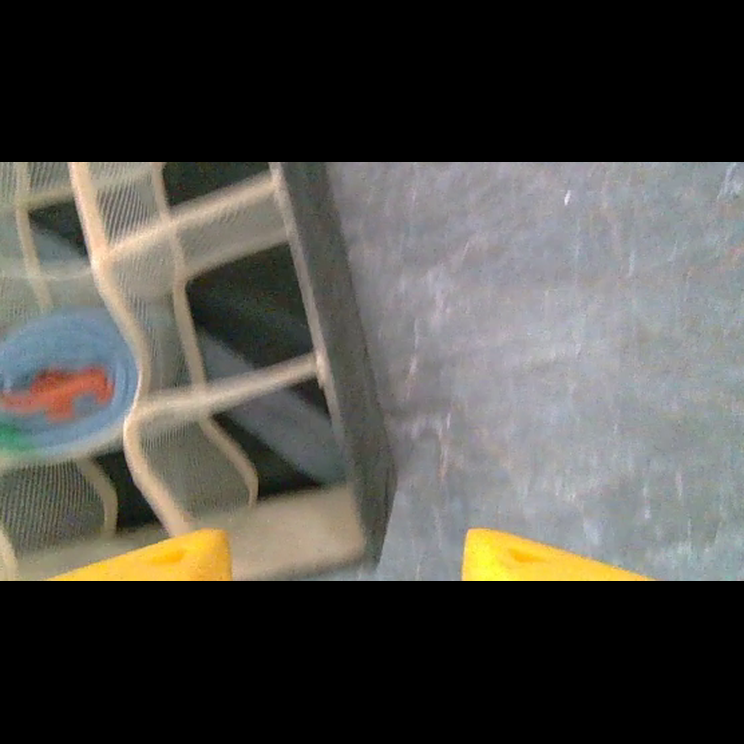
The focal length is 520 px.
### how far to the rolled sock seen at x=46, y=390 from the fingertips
153 mm

